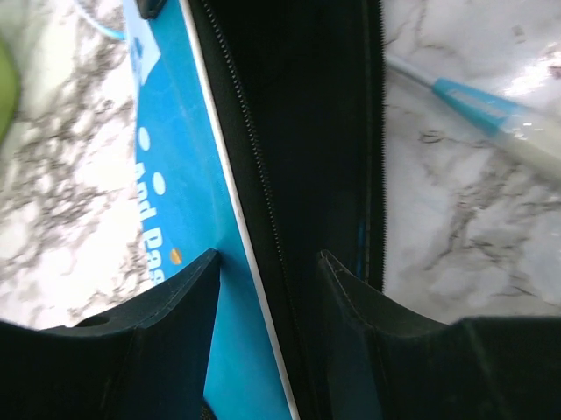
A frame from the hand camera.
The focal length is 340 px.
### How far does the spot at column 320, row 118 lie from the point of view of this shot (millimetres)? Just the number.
230

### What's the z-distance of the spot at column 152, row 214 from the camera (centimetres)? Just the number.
18.3

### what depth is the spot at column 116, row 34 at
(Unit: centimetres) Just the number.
33.7

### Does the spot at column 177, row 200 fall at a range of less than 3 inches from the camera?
No

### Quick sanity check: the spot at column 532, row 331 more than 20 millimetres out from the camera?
Yes

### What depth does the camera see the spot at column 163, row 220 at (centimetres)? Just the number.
17.6

